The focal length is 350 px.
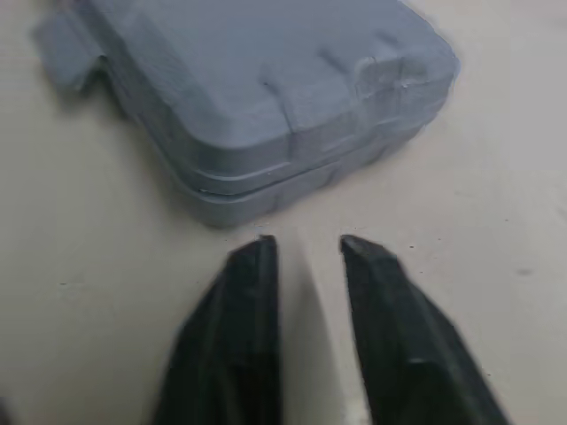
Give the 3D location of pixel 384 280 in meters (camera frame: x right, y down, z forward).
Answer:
(0.020, 0.014, 0.071)

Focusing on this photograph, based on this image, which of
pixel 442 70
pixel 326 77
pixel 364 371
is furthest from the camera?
pixel 442 70

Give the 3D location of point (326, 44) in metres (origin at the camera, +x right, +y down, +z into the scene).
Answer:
(0.012, -0.051, 0.105)

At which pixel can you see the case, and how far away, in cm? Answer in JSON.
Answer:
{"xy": [266, 98], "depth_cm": 8.9}

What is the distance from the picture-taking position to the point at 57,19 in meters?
0.124

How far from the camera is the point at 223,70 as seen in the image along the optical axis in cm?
9.2

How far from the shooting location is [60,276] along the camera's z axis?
0.335 ft

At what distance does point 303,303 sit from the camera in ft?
0.368

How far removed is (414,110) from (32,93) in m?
0.142

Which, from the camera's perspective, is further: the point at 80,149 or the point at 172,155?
the point at 80,149

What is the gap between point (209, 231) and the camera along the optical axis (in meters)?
0.119

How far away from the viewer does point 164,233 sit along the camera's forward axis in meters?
0.115

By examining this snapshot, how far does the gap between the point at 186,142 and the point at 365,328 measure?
2.41 inches

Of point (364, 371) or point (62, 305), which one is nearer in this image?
point (364, 371)

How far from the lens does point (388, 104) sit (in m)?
0.113

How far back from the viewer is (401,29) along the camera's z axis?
0.382ft

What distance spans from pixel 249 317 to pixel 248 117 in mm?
48

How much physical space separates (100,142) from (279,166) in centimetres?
7.2
